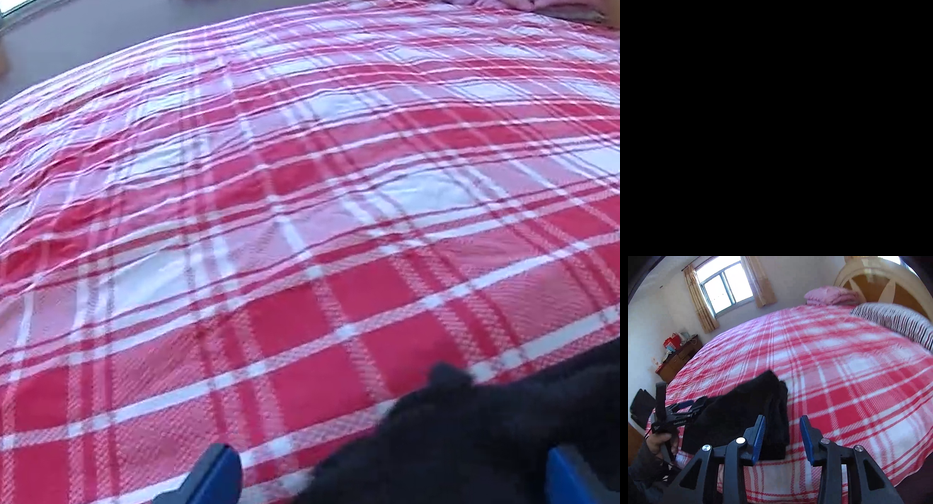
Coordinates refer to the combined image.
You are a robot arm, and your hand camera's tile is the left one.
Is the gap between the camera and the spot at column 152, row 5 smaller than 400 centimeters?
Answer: yes
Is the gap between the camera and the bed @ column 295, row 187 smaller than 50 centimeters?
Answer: yes
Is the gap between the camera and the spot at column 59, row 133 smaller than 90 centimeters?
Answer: yes
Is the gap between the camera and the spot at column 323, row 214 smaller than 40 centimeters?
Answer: yes
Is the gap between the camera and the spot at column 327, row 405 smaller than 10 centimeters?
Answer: no
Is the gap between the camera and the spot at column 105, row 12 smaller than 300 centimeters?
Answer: yes
